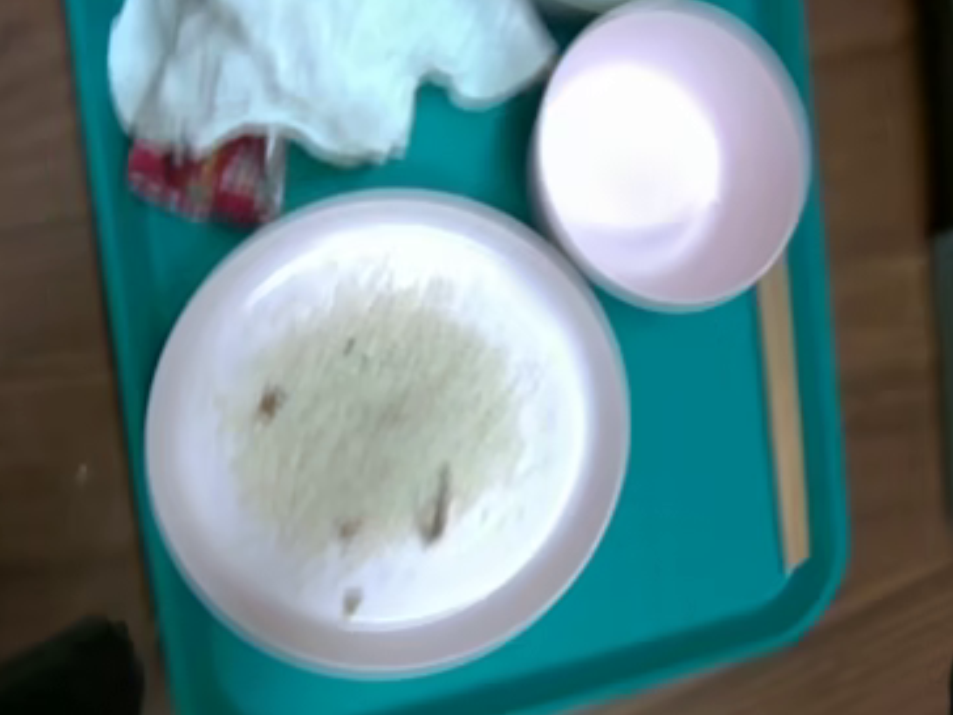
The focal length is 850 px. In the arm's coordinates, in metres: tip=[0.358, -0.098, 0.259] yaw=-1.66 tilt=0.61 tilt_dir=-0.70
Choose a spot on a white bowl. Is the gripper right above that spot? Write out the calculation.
White bowl: pixel (671, 124)
Going straight down, the gripper lands at: (302, 463)
Offset right in the image ~ 0.149 m
Offset up in the image ~ 0.146 m
Image right, in the arm's axes = (cos(yaw), sin(yaw)) = (cos(-1.66), sin(-1.66)) = (-0.089, -0.996)
Image up, in the arm's axes = (-sin(yaw), cos(yaw)) = (0.996, -0.089)
Move = offset right * image right + offset up * image up = 0.149 * (-0.089, -0.996) + 0.146 * (0.996, -0.089) = (0.132, -0.161) m
Target = tip + move = (0.358, -0.098) + (0.132, -0.161) = (0.490, -0.259) m
Length of the move = sqrt(0.132**2 + (-0.161)**2) = 0.208 m
Lined up (within 0.02 m)? 0.208 >= 0.02, so no
